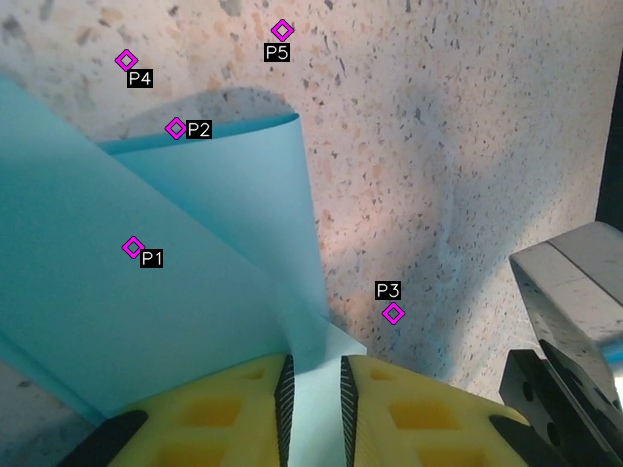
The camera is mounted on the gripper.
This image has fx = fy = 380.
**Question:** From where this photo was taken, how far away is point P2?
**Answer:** 0.067 m

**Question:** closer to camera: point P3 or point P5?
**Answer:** point P5

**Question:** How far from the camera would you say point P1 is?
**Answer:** 0.063 m

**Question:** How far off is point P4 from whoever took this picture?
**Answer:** 0.059 m

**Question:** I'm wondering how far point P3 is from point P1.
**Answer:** 0.096 m

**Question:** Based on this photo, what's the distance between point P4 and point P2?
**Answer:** 0.013 m

